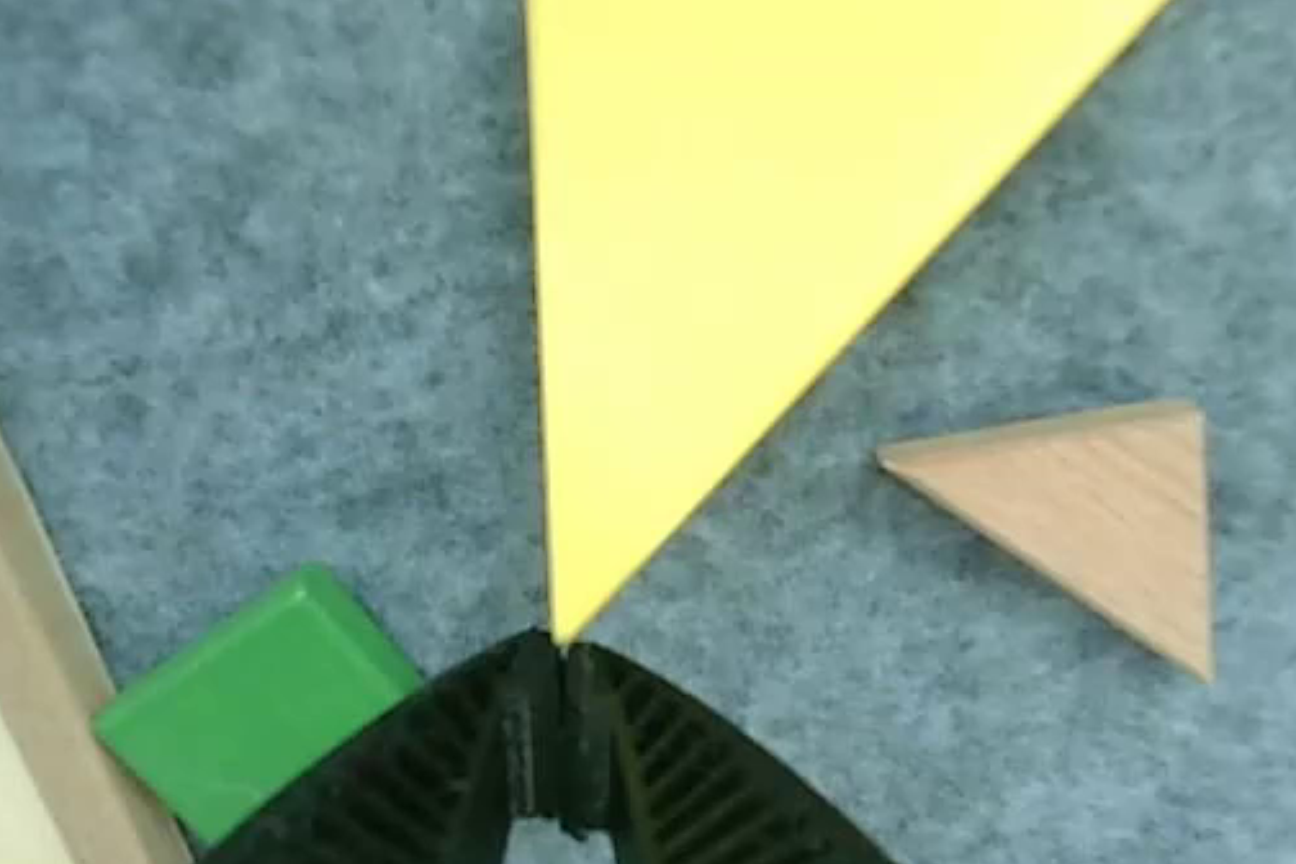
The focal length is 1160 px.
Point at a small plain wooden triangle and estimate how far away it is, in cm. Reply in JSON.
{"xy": [1086, 513], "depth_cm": 12.8}
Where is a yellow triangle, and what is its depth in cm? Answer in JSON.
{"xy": [777, 165], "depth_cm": 11.1}
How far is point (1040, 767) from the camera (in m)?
0.146
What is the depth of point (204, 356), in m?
0.135
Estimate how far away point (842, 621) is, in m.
0.141
